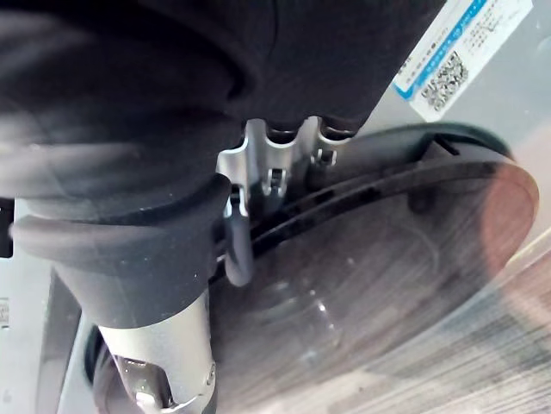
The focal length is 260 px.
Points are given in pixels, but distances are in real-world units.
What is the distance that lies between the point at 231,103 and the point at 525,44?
0.150m

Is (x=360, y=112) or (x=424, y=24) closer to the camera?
(x=424, y=24)

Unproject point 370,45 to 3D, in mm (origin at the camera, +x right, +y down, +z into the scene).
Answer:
(27, -45, 68)

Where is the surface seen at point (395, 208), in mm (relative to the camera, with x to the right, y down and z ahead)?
(82, -6, 168)

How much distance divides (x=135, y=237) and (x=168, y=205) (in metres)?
0.011

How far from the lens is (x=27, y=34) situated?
3.5 centimetres

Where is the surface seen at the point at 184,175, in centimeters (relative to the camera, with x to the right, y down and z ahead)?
(-1.9, -0.9, 5.9)

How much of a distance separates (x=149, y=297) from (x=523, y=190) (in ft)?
0.792

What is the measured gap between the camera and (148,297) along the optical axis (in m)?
0.073

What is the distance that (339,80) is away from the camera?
3.02 inches

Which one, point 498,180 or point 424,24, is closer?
point 424,24

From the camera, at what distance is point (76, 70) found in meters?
0.038

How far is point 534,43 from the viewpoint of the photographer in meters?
0.117

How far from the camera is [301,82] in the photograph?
71mm

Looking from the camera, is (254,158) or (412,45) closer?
(412,45)

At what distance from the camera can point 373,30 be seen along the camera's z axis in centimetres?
6.4

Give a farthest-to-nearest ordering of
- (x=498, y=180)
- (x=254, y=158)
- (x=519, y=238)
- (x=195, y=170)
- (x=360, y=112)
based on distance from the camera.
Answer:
(x=519, y=238), (x=498, y=180), (x=254, y=158), (x=360, y=112), (x=195, y=170)

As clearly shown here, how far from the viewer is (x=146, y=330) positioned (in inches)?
3.10

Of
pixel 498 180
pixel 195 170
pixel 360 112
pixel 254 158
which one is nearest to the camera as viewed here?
pixel 195 170

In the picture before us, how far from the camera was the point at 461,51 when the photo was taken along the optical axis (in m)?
0.114

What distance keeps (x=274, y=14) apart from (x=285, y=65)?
1.4 cm

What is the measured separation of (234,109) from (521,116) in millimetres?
178

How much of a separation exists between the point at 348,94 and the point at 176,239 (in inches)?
2.69
